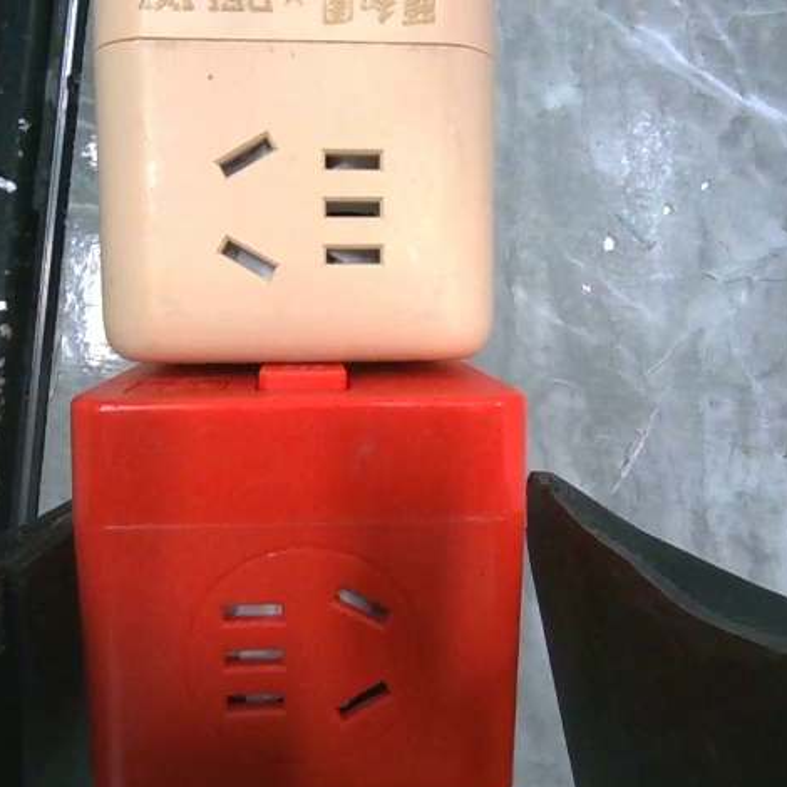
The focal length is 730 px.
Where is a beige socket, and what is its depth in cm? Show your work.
Location: (297, 133)
Edges: (101, 181), (493, 181)
Size in pixels = 493 - 101 = 392 px
True size ≈ 5.4 cm
Distance = focal length * true size / size in pixels = 730 * 5.4 / 392 = 10.1 cm
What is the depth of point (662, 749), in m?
0.081
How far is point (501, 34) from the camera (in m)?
0.160
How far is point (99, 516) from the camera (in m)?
0.091
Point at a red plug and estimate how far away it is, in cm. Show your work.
Location: (302, 498)
Edges: (81, 583), (521, 583)
Size in pixels = 521 - 81 = 440 px
True size ≈ 5.8 cm
Distance = focal length * true size / size in pixels = 730 * 5.8 / 440 = 9.6 cm
